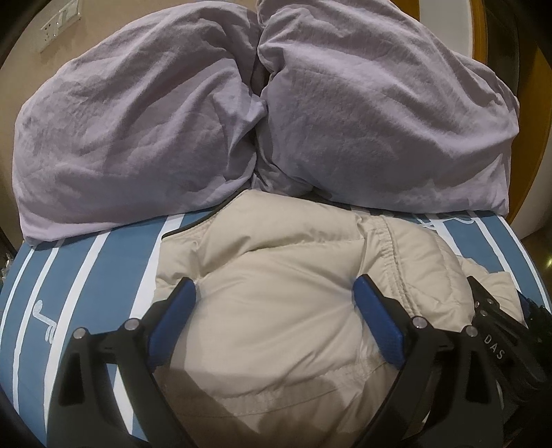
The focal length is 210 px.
So how far is the puffy beige jacket at 276,258 from pixel 408,169 in m? No need to be exact.
Answer: 0.21
Give the depth of pixel 278,329 relative to the camera. Use m. No need to be exact.
Answer: 0.09
Quick check: how far is pixel 285,189 from pixel 278,329 in m? No need to be exact.
Answer: 0.22
Tell me which of pixel 274,212 and pixel 408,169 is more distant from the lens.
Answer: pixel 408,169
